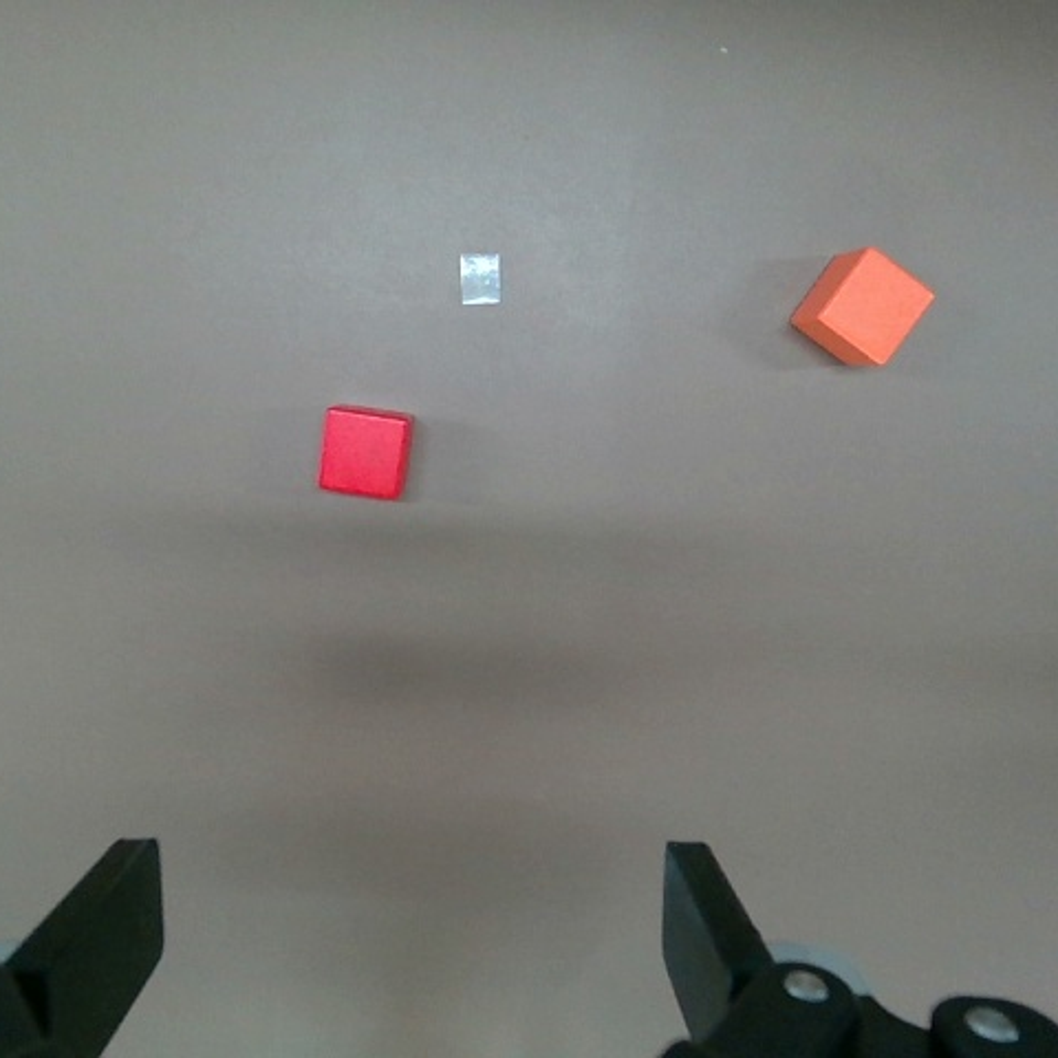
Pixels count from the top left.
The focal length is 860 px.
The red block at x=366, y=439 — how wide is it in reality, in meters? Around 0.052 m, I'd say.
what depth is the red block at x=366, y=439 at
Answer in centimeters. Maybe 50.6 cm.
